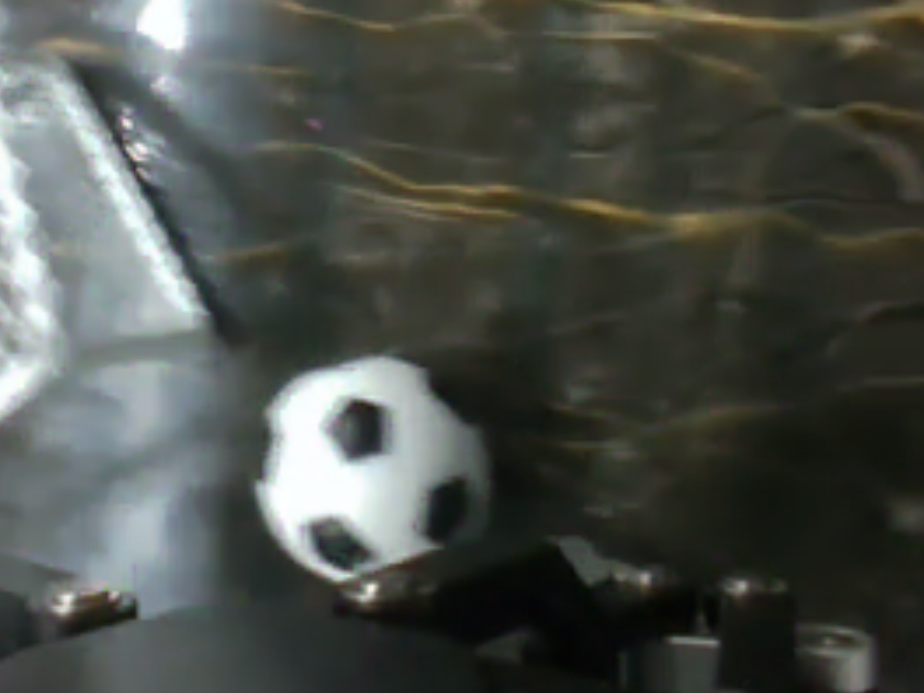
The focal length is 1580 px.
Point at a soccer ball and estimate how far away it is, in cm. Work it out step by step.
Location: (376, 463)
Endpoints: (261, 498), (474, 427)
Size in the image = sqrt((474 - 261)^2 + (498 - 427)^2) = 225 px
True size ≈ 3.5 cm
Distance = focal length * true size / size in the image = 1580 * 3.5 / 225 = 24.6 cm
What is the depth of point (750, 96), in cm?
25.0
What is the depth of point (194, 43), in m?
0.288
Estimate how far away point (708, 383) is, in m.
0.251
